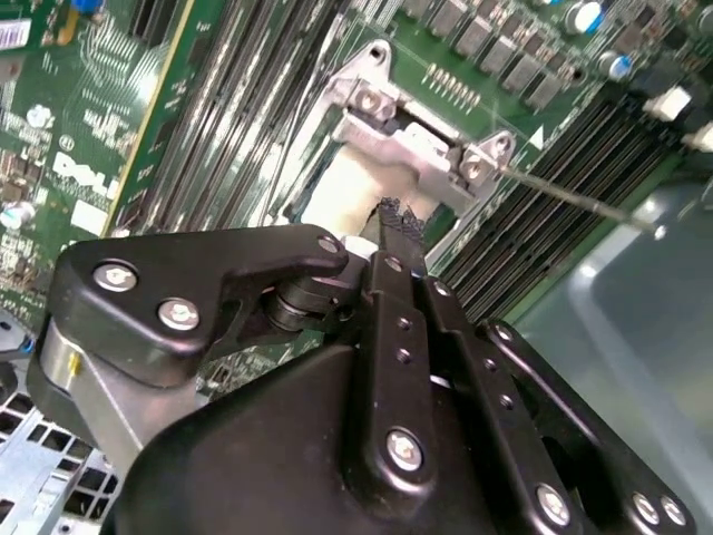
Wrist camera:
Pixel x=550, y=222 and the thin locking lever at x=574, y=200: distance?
1.2 cm
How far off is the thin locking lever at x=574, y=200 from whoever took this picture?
17.1 cm
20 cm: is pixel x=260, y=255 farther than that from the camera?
no
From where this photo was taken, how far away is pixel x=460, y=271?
19.0 cm
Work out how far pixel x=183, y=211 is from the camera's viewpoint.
17.6 cm
